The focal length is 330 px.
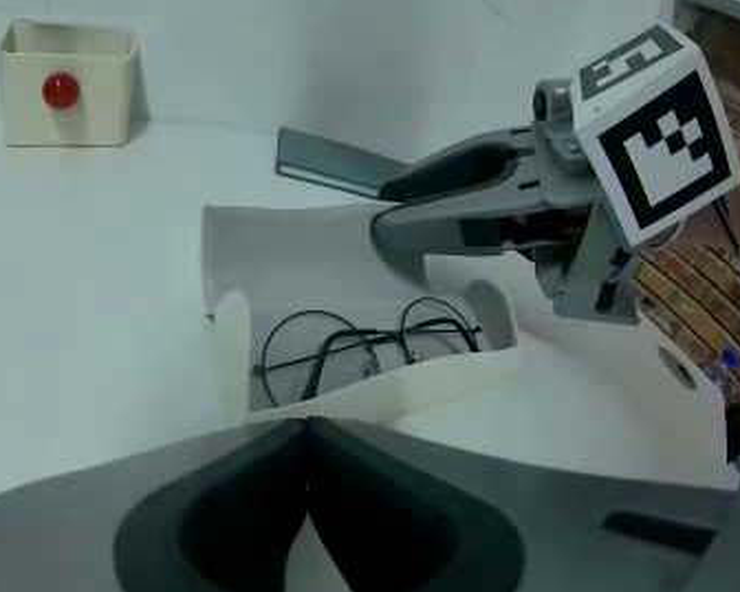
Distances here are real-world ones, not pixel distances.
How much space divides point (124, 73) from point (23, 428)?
28.4 centimetres

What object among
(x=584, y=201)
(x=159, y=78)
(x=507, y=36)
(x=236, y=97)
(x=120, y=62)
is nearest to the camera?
(x=584, y=201)

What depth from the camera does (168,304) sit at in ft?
0.506

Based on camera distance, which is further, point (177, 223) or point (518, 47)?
point (518, 47)

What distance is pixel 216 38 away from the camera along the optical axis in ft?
0.964

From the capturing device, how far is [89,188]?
0.612 feet

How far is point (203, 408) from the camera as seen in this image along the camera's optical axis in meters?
0.128

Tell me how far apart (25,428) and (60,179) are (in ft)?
0.664

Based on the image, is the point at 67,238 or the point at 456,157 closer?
the point at 67,238

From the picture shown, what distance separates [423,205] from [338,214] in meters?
0.050

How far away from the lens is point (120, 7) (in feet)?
0.691

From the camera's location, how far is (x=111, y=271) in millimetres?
150

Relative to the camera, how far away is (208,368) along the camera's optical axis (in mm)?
141

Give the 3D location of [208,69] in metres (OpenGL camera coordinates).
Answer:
(-0.187, 0.274, -0.313)

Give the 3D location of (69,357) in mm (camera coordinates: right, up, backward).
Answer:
(-128, -31, -109)

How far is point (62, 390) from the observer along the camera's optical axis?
0.326 feet

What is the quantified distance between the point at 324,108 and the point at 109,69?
0.306 m

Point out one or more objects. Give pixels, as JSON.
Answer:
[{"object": "case", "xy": [362, 386]}]
